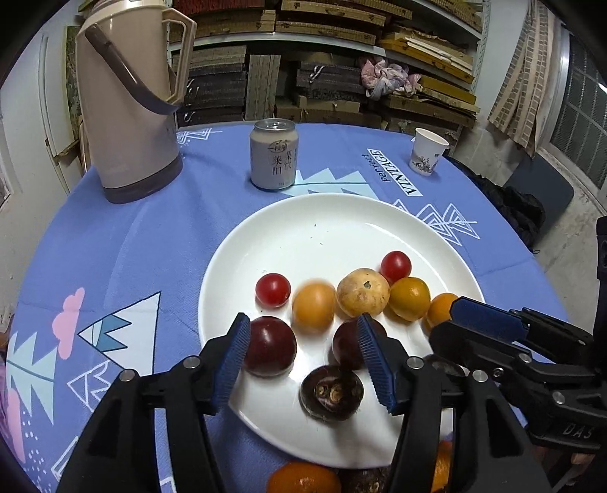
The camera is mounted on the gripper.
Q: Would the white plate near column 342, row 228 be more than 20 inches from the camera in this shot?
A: Nope
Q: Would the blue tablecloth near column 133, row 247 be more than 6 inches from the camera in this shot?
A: Yep
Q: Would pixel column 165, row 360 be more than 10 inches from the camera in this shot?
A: Nope
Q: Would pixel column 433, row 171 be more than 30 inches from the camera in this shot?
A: Nope
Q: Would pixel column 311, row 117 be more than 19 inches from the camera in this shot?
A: Yep
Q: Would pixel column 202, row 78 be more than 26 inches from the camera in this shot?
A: Yep
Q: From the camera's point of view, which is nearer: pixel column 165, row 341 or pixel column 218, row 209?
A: Pixel column 165, row 341
